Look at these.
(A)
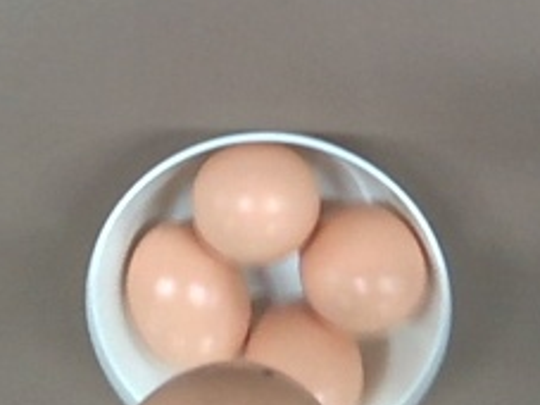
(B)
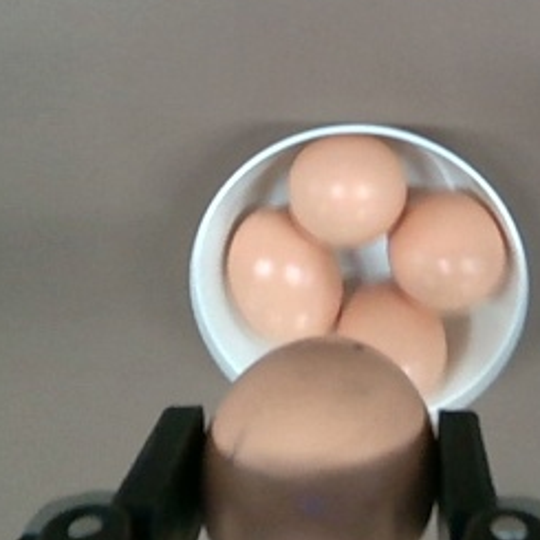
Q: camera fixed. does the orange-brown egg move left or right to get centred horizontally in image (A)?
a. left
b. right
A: a
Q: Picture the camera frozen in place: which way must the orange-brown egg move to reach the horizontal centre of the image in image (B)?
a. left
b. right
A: a
